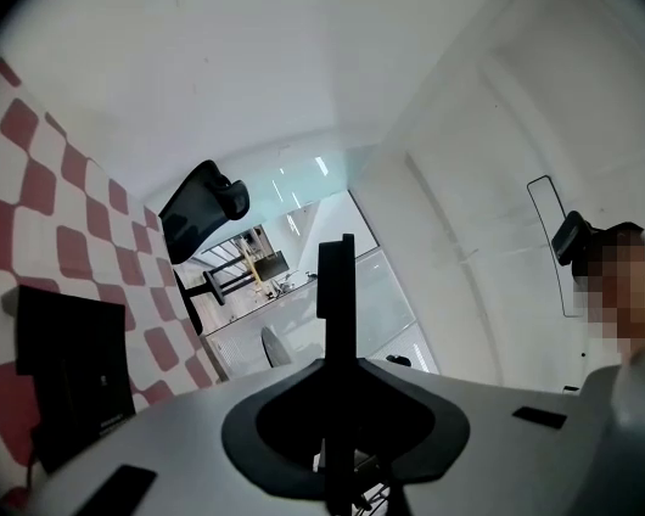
Operator: What distance separates the handset at pixel (336, 303) from the point at (405, 162)? A rough figure will do.
Robot: 2.8 m
Operator: Need the closer of the point at (484, 185) and the handset at pixel (336, 303) to the camera.
Robot: the handset at pixel (336, 303)
Operator: Of the two, the point at (381, 202) and the point at (271, 125), which is closest to the camera?
Robot: the point at (271, 125)
